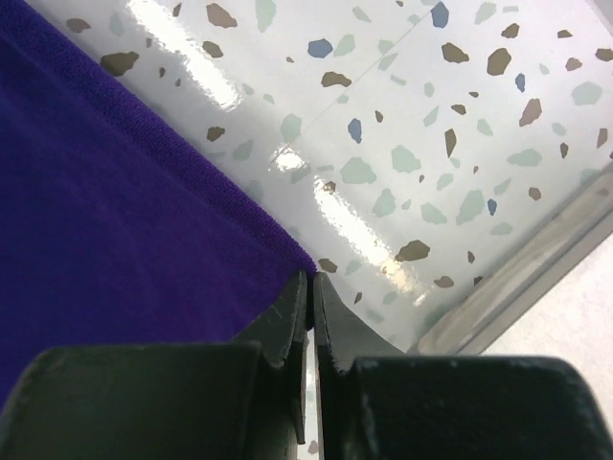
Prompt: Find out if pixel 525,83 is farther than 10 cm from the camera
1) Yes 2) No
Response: 1) Yes

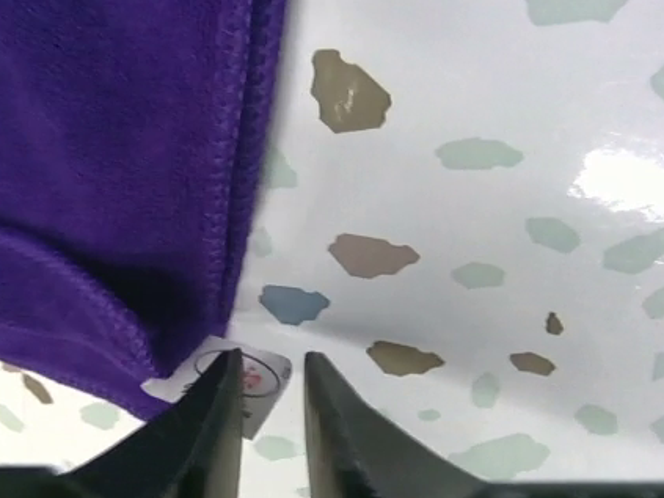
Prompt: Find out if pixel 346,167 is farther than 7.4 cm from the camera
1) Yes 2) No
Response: 1) Yes

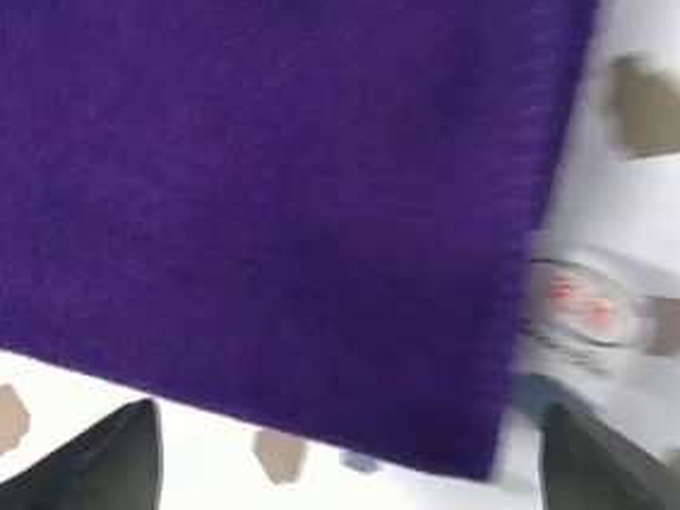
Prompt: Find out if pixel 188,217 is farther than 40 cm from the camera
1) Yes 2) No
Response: 2) No

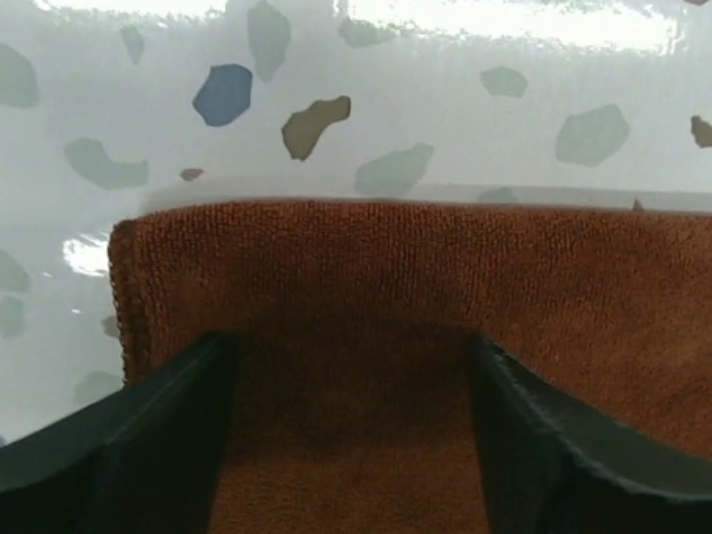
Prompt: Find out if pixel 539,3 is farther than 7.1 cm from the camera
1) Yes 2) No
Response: 1) Yes

